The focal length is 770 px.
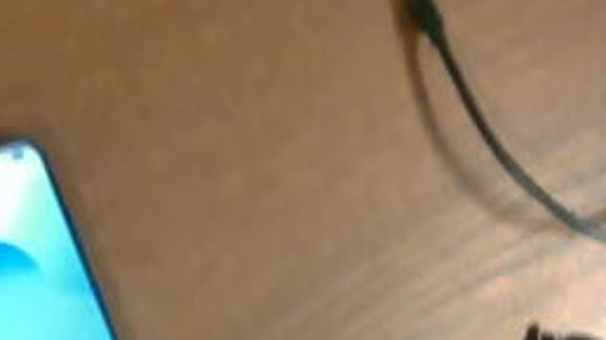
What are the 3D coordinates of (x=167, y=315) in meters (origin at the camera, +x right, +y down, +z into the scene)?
(-0.052, 0.055, 0.289)

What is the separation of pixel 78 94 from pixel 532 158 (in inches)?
7.56

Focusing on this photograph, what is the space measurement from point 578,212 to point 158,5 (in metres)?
0.199

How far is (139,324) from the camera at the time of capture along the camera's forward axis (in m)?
0.286

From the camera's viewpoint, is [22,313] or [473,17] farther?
[473,17]

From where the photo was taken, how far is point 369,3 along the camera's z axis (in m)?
0.321

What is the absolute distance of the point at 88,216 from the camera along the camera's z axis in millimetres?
281

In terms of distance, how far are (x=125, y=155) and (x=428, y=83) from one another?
5.13 inches

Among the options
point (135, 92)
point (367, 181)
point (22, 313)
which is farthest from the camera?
point (367, 181)

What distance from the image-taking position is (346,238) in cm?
31.3

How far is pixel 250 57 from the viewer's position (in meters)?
0.304

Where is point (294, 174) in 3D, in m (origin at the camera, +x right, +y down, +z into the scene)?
(-0.004, 0.001, 0.307)

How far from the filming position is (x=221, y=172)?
29.8 centimetres

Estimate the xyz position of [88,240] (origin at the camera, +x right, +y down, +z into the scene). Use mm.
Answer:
(-81, 26, 281)

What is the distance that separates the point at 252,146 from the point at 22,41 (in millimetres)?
98

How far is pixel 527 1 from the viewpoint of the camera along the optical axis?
1.131ft

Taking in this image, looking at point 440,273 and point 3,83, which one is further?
point 440,273

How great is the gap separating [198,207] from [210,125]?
32 millimetres

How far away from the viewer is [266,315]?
301mm

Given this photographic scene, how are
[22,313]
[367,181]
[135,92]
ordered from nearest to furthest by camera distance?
[22,313], [135,92], [367,181]

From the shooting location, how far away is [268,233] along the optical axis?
30.3 centimetres

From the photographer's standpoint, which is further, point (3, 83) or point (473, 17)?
point (473, 17)

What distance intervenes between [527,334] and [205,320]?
0.441 feet
